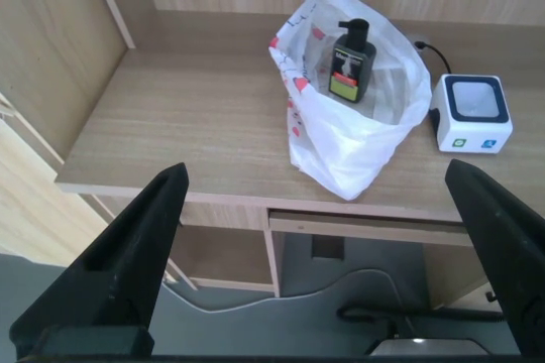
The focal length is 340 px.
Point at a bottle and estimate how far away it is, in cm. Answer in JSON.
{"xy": [355, 51], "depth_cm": 49.6}
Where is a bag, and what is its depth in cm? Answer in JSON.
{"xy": [346, 135], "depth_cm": 40.3}
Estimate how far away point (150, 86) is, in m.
0.601
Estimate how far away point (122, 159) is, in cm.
51.1
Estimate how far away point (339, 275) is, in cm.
111.0
